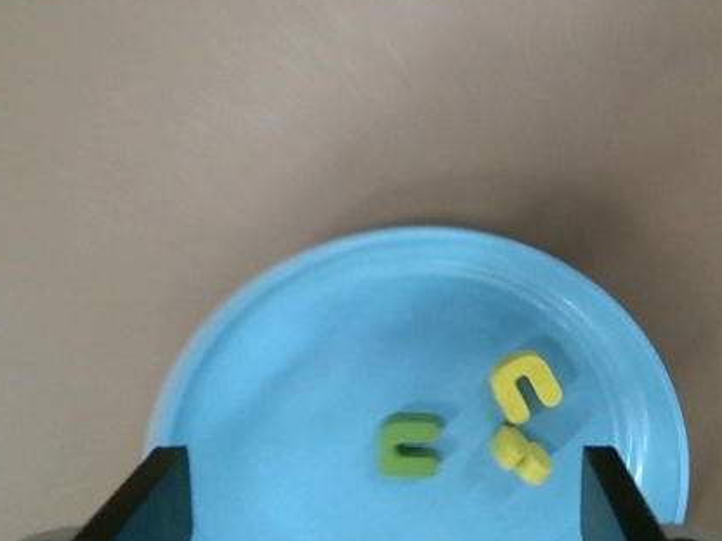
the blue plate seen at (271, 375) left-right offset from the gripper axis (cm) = 5.1 left
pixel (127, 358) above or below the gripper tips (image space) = above
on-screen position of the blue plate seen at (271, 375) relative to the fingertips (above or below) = above
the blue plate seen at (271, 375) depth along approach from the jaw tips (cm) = 9.2
